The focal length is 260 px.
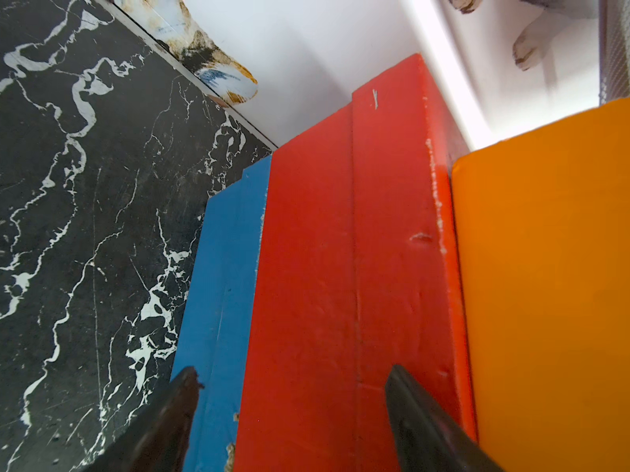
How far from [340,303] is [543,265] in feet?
0.229

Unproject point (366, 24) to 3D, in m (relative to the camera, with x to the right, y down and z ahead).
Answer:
(0.054, -0.210, 0.281)

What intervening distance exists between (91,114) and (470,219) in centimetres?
29.4

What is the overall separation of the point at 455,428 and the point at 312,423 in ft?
0.226

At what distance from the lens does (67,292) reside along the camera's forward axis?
0.185 metres

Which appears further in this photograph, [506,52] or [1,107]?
[506,52]

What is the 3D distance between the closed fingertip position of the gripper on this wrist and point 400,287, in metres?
0.049

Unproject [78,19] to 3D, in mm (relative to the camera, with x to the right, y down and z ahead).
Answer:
(-215, -185, 220)

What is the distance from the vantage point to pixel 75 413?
0.588 feet

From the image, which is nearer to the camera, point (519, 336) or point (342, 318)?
point (519, 336)

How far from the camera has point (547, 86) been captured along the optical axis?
0.322m

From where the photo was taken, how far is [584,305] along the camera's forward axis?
0.076 metres

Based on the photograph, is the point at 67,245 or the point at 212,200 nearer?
the point at 67,245

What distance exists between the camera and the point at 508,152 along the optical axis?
102 mm

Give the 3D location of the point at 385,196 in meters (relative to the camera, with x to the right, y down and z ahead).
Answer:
(0.030, -0.016, 0.117)

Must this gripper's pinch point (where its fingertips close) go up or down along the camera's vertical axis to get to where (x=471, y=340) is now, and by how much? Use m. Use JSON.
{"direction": "up", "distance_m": 0.017}

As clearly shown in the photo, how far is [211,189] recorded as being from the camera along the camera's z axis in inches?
11.63

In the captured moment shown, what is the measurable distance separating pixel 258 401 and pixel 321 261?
81 millimetres

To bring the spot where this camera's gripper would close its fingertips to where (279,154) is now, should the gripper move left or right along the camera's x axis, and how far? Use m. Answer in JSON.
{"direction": "left", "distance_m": 0.019}

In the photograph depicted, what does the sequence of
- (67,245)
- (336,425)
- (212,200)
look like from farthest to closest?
(212,200)
(67,245)
(336,425)

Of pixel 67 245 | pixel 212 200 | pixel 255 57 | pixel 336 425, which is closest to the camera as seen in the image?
pixel 336 425

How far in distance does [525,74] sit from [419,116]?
0.984 ft

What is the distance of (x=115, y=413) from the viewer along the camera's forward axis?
197 millimetres

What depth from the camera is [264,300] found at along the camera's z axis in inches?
6.35

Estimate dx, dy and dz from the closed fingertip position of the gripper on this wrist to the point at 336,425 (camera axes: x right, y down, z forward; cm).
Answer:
(1.5, 2.1, 1.1)

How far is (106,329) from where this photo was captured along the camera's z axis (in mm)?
201

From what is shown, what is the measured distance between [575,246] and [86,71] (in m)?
0.341
